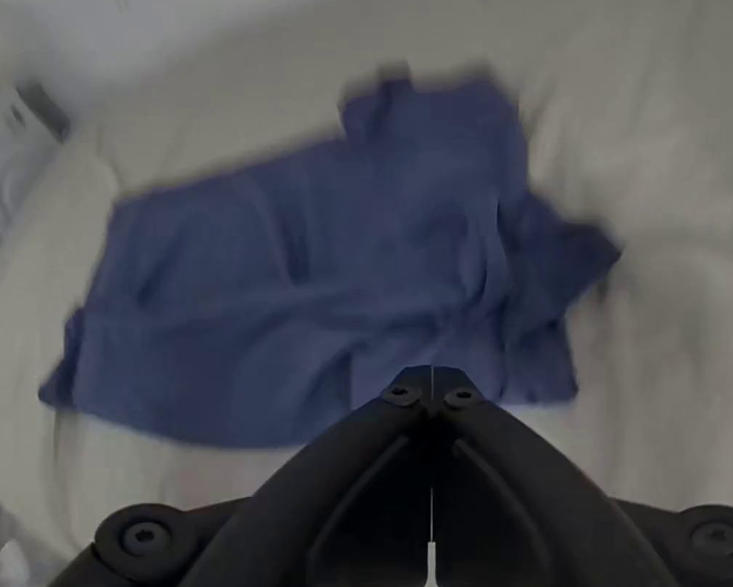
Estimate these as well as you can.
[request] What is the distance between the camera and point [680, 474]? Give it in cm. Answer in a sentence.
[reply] The distance from the camera to point [680, 474] is 18.2 cm.
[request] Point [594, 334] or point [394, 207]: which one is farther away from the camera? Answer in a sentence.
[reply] Between point [594, 334] and point [394, 207], the one lying at greater depth is point [394, 207].
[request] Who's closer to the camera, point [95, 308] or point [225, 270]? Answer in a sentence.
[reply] Checking point [95, 308] against point [225, 270], the one with less depth is point [225, 270].
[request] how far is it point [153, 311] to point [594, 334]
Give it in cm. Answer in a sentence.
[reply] The Euclidean distance from point [153, 311] to point [594, 334] measures 44.6 cm.
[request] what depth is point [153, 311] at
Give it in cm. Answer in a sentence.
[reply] Relative to the camera, point [153, 311] sits at a depth of 45.2 cm.
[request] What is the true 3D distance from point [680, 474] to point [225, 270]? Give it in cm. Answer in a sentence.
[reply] Point [225, 270] lies at a distance from point [680, 474] of about 42.7 cm.
